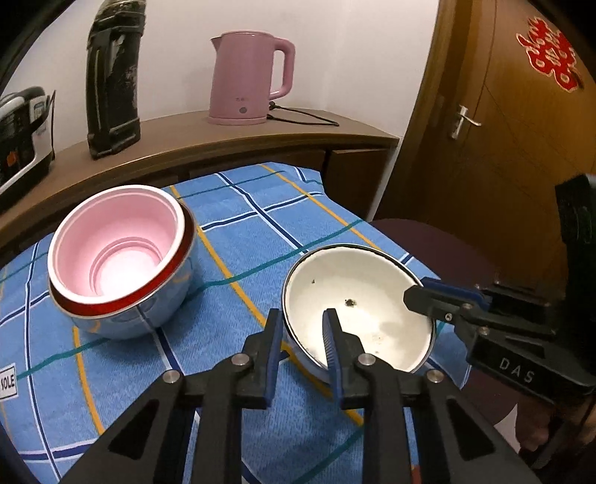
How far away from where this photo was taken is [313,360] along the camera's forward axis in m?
0.108

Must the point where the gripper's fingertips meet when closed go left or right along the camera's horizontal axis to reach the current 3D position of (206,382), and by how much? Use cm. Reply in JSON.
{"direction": "left", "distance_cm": 3.4}

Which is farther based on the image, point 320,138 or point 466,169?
point 466,169

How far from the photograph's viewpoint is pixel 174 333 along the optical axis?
5.81 inches

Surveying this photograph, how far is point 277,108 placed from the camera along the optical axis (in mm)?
675

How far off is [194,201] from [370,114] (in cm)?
77.5

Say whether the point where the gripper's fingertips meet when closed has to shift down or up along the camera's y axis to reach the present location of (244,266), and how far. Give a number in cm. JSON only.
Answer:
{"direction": "up", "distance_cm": 2.6}

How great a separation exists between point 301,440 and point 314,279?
115 mm

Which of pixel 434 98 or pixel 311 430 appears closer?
pixel 311 430

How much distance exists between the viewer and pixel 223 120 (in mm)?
418

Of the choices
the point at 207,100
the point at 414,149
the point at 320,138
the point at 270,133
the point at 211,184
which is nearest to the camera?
the point at 211,184

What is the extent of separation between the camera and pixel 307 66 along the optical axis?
0.677 meters

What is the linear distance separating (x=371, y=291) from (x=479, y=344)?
108 mm

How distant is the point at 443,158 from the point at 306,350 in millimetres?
961

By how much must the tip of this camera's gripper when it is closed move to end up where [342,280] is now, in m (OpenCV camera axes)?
(0.035, -0.015, 0.053)

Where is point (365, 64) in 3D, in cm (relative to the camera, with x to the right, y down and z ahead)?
(25.3, -74.0, 62.5)

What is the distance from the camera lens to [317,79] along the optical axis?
0.748 meters

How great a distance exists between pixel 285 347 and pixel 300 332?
1.9cm

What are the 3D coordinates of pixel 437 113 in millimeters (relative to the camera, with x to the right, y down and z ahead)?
(498, -519, 598)

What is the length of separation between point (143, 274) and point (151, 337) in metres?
0.055

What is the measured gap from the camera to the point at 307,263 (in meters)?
0.159

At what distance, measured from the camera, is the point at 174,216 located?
0.498 ft

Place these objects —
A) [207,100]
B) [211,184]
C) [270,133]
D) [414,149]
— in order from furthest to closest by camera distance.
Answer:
[414,149]
[207,100]
[270,133]
[211,184]

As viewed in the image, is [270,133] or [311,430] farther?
[270,133]

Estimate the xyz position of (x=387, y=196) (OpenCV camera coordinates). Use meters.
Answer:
(0.339, -0.232, 0.814)

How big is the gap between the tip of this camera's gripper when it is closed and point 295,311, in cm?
2.0

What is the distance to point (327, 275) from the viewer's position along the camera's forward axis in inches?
6.98
